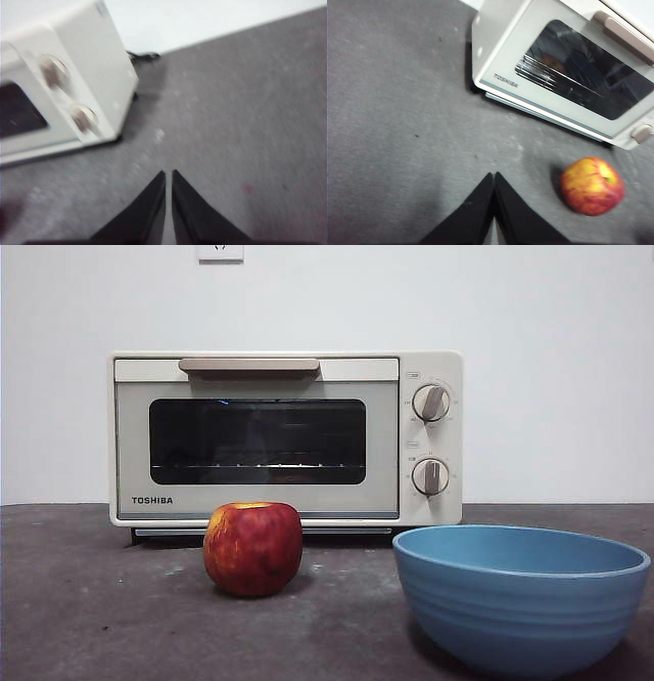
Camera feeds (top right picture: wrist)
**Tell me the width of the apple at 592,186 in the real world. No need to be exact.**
0.08 meters

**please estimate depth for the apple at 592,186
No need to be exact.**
0.28 meters

